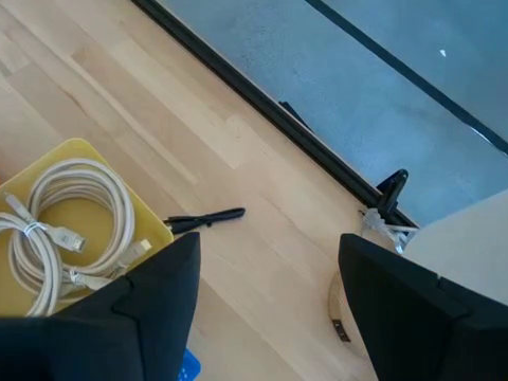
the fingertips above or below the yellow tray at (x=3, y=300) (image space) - Above.
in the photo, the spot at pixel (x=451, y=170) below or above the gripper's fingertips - Above.
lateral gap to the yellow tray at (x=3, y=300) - Left: 29 centimeters.
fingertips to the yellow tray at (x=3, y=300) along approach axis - 23 centimeters.
